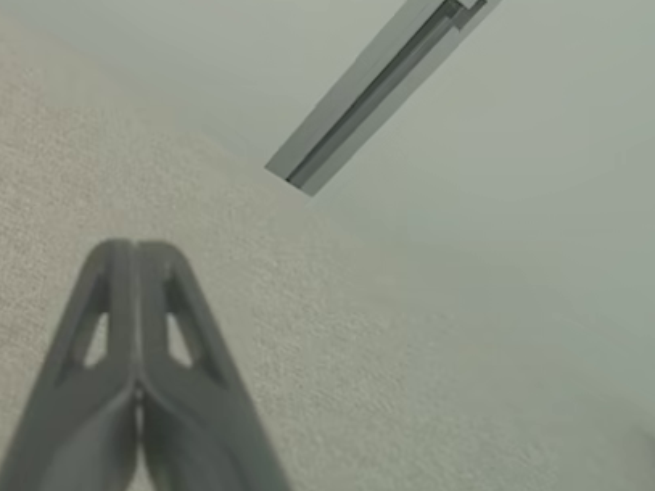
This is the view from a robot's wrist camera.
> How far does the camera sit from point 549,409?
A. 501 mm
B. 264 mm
A
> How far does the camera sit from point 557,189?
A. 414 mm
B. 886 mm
B
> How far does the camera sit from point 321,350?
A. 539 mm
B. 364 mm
B
